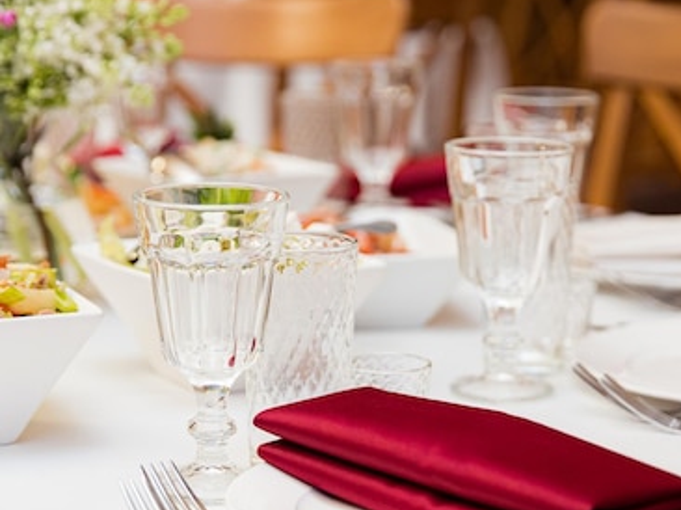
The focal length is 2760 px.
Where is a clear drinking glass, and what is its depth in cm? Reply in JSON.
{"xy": [213, 298], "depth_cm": 139.5}
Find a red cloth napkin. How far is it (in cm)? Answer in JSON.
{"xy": [479, 473], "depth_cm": 130.7}
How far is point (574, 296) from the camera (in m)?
1.715
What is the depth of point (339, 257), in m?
1.493
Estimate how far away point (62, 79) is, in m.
1.837
